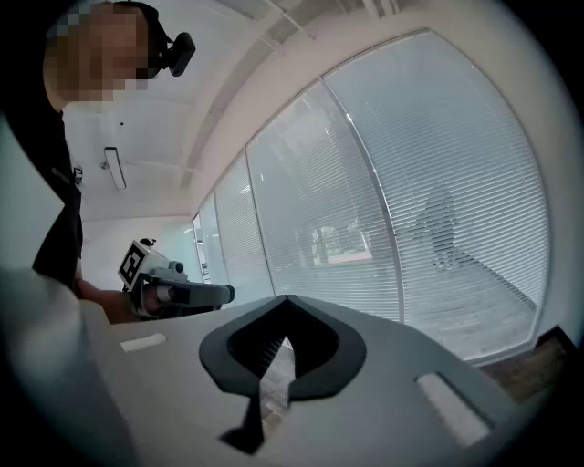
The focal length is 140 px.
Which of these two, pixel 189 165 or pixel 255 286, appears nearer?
pixel 255 286

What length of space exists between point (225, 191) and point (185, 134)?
1679 millimetres

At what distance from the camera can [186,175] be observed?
2.984m

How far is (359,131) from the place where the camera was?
729 mm

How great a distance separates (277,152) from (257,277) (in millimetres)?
1296

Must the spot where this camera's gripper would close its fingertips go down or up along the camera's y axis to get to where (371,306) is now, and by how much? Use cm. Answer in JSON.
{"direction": "down", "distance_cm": 43.2}

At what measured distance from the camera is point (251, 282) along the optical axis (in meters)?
1.557

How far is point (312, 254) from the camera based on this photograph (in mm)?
1024

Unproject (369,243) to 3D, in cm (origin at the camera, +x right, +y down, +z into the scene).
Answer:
(46.8, 8.1, 77.1)

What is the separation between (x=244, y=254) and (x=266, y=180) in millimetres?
903

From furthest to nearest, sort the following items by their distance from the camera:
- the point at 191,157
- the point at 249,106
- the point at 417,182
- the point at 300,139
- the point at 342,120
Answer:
the point at 191,157 → the point at 249,106 → the point at 300,139 → the point at 342,120 → the point at 417,182

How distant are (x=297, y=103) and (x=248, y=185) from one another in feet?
3.173

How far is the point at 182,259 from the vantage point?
9.879 ft

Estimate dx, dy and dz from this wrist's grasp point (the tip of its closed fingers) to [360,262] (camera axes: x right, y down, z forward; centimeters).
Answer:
(44.2, 14.6, 69.8)

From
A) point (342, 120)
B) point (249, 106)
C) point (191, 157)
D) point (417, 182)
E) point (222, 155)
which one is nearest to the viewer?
point (417, 182)

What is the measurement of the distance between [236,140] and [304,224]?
5.017 feet

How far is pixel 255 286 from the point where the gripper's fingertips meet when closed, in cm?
159.0

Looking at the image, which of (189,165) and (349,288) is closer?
(349,288)

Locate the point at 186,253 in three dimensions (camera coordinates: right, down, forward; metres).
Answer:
(-2.756, 0.594, 3.119)

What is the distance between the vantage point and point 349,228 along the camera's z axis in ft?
2.780

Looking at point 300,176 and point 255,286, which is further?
point 255,286

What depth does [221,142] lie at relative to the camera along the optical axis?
1.922 m

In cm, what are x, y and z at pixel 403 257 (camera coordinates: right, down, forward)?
(62.2, 15.0, 63.9)

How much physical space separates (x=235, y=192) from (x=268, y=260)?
37.79 inches

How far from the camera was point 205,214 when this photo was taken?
247.9 centimetres

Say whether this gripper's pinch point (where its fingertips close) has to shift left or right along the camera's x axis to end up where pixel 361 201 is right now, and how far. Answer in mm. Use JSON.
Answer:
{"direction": "right", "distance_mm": 435}

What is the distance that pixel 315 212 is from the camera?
991mm
